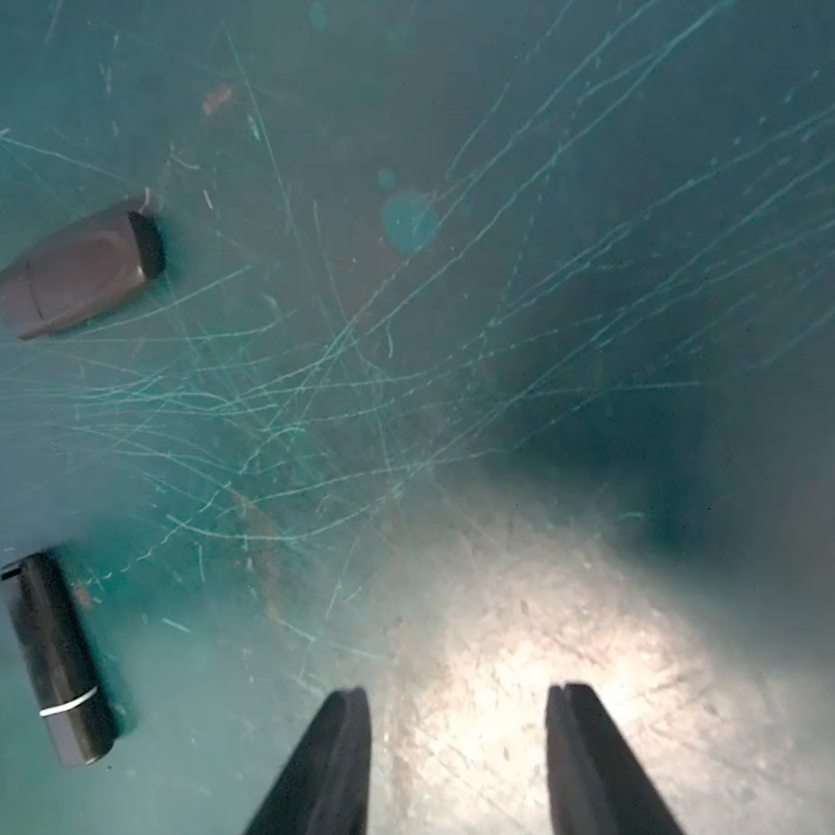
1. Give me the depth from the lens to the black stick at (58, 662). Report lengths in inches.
It's about 6.8in away.
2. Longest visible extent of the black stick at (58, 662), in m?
I'd put the black stick at (58, 662) at 0.058m.
